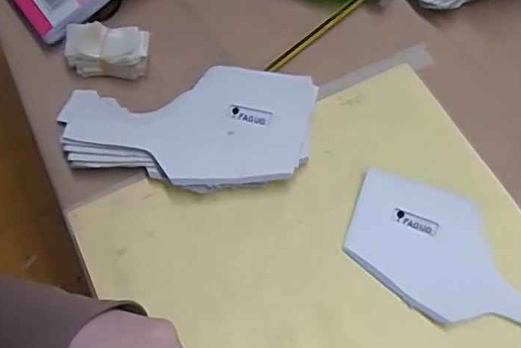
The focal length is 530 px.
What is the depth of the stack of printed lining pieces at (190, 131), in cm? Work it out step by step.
Opposite edges: (62, 147), (313, 113)
Physical size ≈ 20.4 cm
Apparent size = √((313 - 62)² + (147 - 113)²) = 253 px
Distance from the camera = focal length · physical size / apparent size = 530 · 20.4 / 253 = 42.7 cm
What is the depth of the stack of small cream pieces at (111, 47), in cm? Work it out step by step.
Opposite edges: (63, 47), (148, 53)
Physical size ≈ 7.4 cm
Apparent size = √((148 - 63)² + (53 - 47)²) = 85 px
Distance from the camera = focal length · physical size / apparent size = 530 · 7.4 / 85 = 46.1 cm
